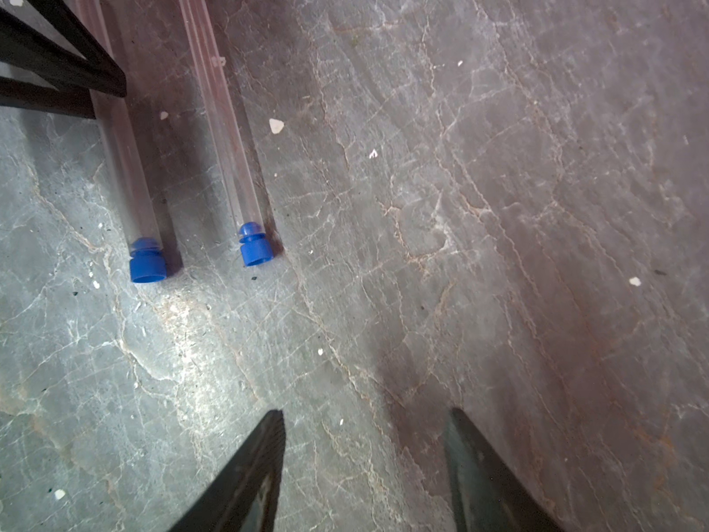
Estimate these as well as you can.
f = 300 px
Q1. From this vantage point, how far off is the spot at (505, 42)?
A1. 19.1 centimeters.

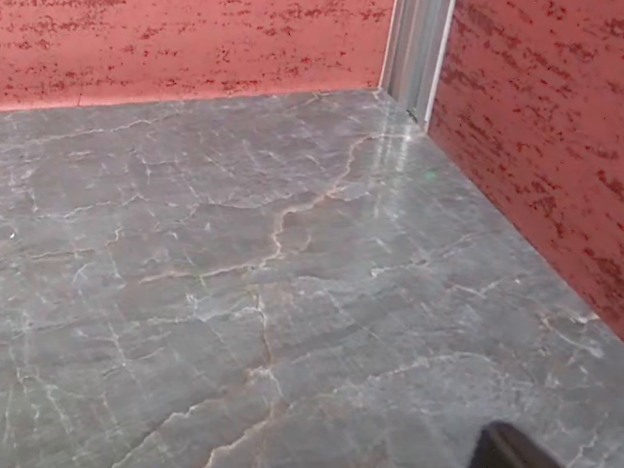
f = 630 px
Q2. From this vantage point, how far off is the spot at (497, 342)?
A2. 34.3 centimeters.

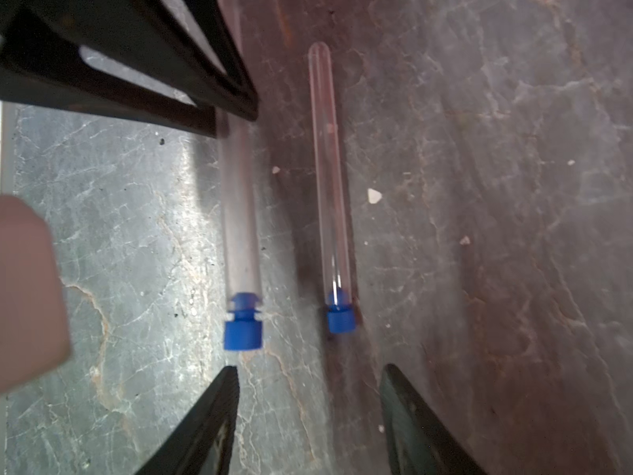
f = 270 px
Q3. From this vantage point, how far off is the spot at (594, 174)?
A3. 16.9 centimeters.

